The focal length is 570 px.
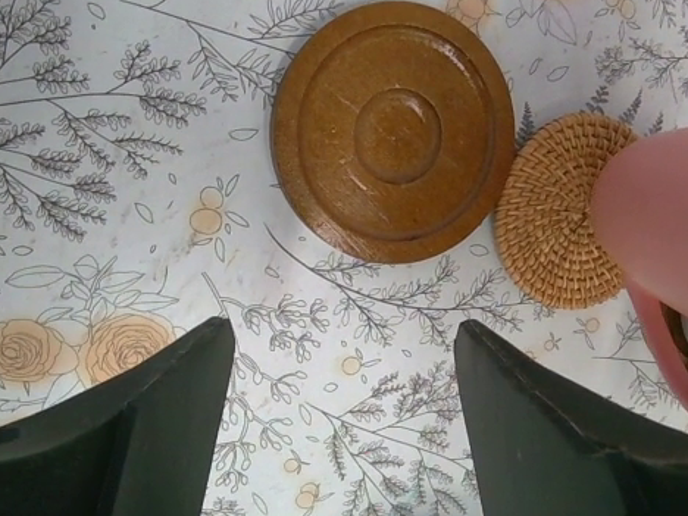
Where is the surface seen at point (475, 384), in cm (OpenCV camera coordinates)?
(3.1, 2.9, 13.2)

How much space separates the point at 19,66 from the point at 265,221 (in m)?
0.106

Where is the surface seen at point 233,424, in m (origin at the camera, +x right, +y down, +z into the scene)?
(-0.049, 0.074, 0.255)

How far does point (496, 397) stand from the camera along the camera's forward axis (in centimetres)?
11.3

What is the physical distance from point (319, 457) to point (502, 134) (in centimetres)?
17.2

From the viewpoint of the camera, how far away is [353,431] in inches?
10.74

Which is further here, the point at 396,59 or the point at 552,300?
the point at 552,300

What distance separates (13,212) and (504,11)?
0.728 feet

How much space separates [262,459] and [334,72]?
0.569ft

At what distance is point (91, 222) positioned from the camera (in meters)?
0.224

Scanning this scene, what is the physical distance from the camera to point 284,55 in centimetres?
23.3

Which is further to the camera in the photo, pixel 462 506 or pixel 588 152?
pixel 462 506

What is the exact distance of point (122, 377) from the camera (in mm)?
104

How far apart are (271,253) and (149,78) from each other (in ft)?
0.276

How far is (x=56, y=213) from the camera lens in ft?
0.722

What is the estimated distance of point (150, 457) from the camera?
9.3cm

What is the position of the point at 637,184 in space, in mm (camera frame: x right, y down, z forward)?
(119, -30, 227)

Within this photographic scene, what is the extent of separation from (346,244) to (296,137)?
4.9cm

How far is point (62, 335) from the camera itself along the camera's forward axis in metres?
0.229

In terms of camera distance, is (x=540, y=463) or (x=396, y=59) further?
(x=396, y=59)

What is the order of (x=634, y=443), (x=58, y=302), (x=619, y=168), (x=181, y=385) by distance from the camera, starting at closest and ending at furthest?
1. (x=634, y=443)
2. (x=181, y=385)
3. (x=58, y=302)
4. (x=619, y=168)

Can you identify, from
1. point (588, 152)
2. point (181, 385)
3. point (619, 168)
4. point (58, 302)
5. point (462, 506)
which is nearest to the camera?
point (181, 385)

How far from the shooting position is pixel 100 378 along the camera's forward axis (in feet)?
0.774
